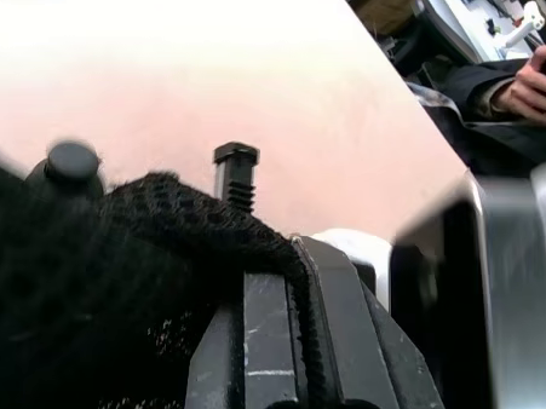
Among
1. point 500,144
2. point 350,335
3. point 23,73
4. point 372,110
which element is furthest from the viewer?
point 500,144

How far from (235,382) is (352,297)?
0.02 meters

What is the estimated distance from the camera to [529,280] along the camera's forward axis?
7.7 centimetres

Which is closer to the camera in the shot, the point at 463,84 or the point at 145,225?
the point at 145,225

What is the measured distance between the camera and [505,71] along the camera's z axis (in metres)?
0.89

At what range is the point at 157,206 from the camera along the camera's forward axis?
7.3 centimetres

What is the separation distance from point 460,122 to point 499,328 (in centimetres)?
87.7

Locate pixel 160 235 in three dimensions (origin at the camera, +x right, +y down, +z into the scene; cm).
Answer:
(-1.7, 0.5, 7.2)

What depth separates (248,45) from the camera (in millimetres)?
363

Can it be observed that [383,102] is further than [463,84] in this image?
No

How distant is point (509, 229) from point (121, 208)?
6.2cm

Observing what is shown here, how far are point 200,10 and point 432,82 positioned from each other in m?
0.78

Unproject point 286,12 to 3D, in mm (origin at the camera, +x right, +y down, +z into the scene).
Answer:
(11, -169, 427)

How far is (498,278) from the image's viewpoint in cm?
7.7

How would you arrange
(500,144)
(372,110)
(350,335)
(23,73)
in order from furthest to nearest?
1. (500,144)
2. (372,110)
3. (23,73)
4. (350,335)

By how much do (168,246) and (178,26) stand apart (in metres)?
0.28

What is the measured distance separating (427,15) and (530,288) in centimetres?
107.5

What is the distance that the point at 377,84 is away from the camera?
48.7 cm

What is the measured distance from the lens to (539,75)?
75.6 centimetres

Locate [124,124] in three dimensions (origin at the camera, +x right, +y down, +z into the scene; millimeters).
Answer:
(-79, -42, 249)

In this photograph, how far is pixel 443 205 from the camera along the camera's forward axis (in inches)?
3.62

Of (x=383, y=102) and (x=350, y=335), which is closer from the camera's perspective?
(x=350, y=335)

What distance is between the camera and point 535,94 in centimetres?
77.3
